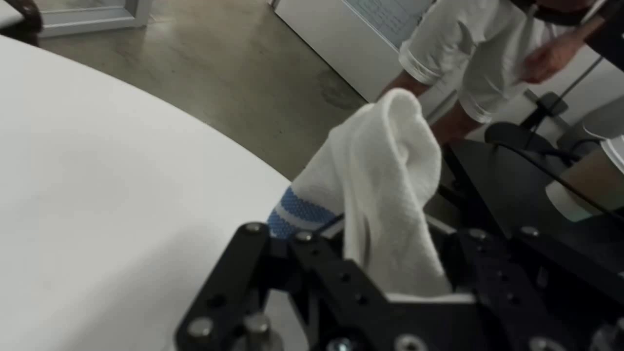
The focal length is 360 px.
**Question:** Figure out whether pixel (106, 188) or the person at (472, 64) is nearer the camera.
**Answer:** pixel (106, 188)

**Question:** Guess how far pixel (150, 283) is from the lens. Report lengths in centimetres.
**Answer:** 23.1 centimetres

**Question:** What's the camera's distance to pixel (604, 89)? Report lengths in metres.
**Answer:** 1.547 metres

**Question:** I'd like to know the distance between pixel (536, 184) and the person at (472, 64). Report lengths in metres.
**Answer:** 0.806 metres

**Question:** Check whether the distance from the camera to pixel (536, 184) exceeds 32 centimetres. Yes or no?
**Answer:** yes

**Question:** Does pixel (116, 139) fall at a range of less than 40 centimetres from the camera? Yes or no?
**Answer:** yes

